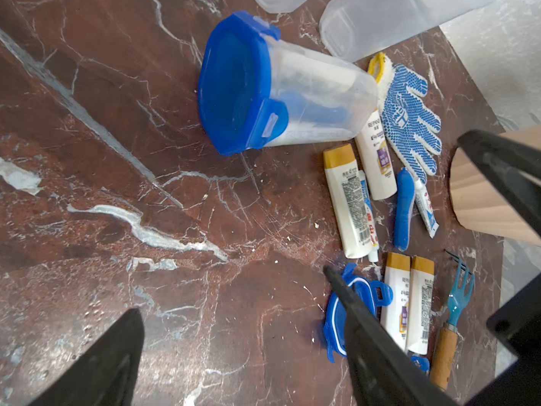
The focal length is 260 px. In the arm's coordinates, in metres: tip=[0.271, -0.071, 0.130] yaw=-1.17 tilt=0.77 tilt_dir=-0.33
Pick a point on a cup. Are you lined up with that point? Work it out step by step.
Cup: pixel (273, 95)
Where the gripper would land if it went straight down: (156, 257)
Gap right in the picture: about 0.047 m
Gap up in the picture: about 0.102 m
Picture right, in the arm's axes = (cos(yaw), sin(yaw)) = (cos(-1.17), sin(-1.17)) = (0.390, -0.921)
Picture up, in the arm's axes = (-sin(yaw), cos(yaw)) = (0.921, 0.390)
Move = gap right * picture right + gap up * picture up = 0.047 * (0.390, -0.921) + 0.102 * (0.921, 0.390) = (0.112, -0.004) m
New position = tip + move = (0.271, -0.071) + (0.112, -0.004) = (0.383, -0.075) m
Length of the move = sqrt(0.112^2 + (-0.004)^2) = 0.112 m
Lined up (within 0.02 m)? 0.112 >= 0.02, so no
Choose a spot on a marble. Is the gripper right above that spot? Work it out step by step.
Marble: pixel (76, 145)
Where the gripper would land if it went straight down: (156, 257)
Gap right in the picture: about -0.054 m
Gap up in the picture: about 0.076 m
Picture right, in the arm's axes = (cos(yaw), sin(yaw)) = (cos(-1.17), sin(-1.17)) = (0.390, -0.921)
Picture up, in the arm's axes = (-sin(yaw), cos(yaw)) = (0.921, 0.390)
Move = gap right * picture right + gap up * picture up = -0.054 * (0.390, -0.921) + 0.076 * (0.921, 0.390) = (0.049, 0.079) m
New position = tip + move = (0.271, -0.071) + (0.049, 0.079) = (0.320, 0.008) m
Length of the move = sqrt(0.049^2 + 0.079^2) = 0.093 m
Lined up (within 0.02 m)? 0.093 >= 0.02, so no
